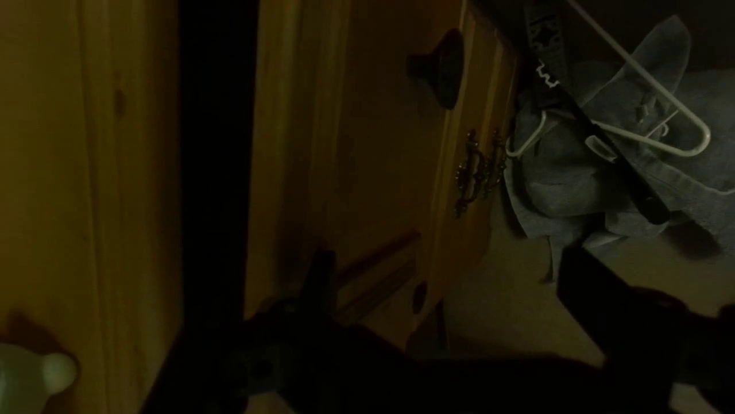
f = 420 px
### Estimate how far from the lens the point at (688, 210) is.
The point at (688, 210) sits about 55.8 cm away.

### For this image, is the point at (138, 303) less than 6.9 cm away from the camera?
no

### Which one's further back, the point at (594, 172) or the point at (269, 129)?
The more distant is the point at (594, 172).

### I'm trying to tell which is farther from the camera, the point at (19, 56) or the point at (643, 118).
The point at (643, 118), by depth.

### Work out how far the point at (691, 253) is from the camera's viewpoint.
Approximately 64.7 cm.

